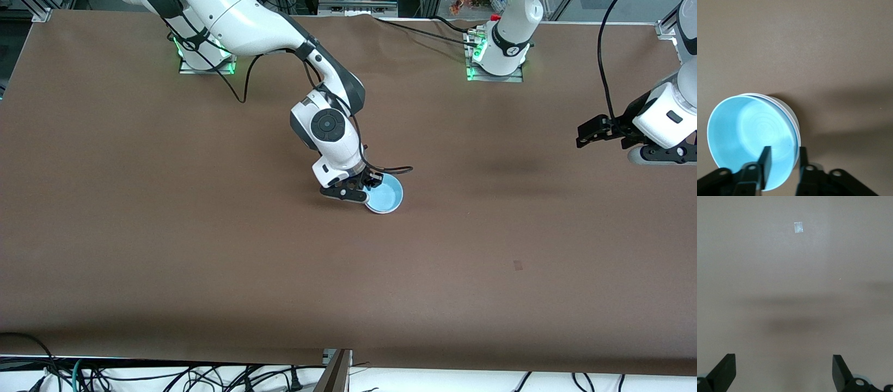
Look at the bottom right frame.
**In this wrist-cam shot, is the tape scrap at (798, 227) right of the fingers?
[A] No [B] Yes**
B

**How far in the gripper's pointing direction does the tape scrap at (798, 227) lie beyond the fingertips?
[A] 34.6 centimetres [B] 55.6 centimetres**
A

